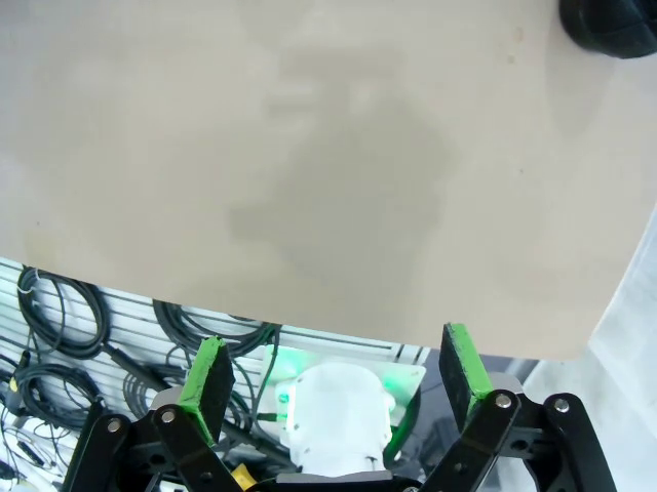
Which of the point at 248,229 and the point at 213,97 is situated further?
the point at 248,229

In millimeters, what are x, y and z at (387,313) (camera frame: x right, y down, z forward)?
(51, 50, 320)

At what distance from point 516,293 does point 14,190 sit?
0.485 metres

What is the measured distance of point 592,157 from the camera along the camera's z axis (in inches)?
10.14

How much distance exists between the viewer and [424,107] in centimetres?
24.4

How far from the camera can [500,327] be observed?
0.332 meters

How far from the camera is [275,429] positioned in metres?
0.593

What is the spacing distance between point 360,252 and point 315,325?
0.080 meters

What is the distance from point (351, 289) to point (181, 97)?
20.2 centimetres

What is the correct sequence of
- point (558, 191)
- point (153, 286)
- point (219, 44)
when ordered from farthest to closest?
point (153, 286), point (558, 191), point (219, 44)

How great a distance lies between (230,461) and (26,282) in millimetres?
495

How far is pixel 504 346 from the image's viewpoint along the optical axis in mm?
344

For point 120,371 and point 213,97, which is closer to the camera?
point 213,97

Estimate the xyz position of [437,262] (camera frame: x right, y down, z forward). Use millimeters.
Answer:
(89, 6, 299)

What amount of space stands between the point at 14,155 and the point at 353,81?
0.304 metres

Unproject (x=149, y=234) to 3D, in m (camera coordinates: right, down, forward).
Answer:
(-0.148, -0.018, 0.282)

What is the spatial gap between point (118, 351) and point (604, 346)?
4.975ft

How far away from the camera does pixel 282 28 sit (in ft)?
0.713

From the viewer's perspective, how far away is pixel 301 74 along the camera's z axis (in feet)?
0.764

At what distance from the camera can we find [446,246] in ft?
0.959

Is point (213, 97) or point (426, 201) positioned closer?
point (213, 97)

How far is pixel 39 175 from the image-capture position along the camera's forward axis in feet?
0.831

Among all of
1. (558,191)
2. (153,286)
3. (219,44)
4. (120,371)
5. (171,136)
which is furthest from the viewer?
(120,371)
